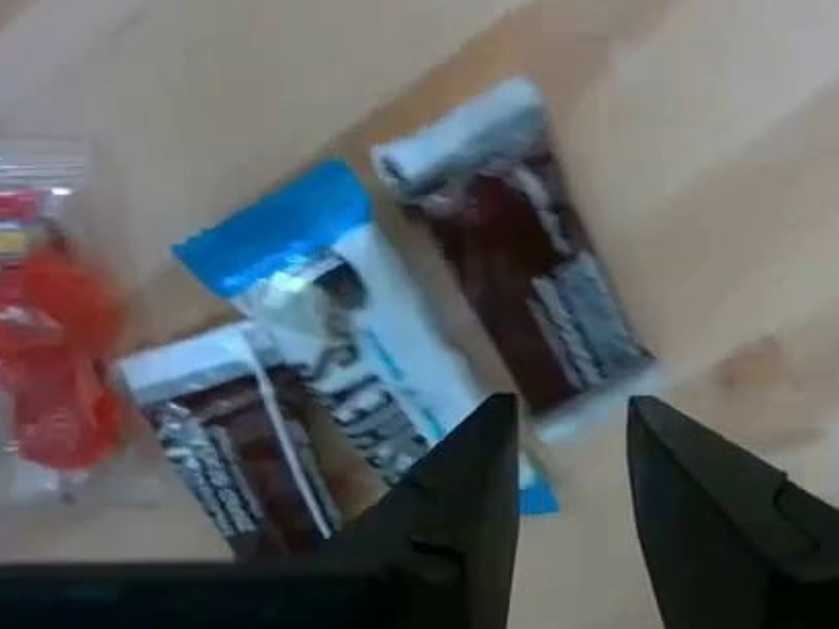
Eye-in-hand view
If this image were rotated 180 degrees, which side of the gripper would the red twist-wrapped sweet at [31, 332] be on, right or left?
right

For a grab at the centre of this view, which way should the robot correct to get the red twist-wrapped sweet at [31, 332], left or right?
left

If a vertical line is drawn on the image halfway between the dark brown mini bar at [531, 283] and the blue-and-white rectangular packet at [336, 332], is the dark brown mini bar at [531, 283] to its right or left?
right

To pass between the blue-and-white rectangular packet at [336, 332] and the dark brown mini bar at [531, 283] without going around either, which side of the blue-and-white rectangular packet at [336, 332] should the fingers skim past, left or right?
right

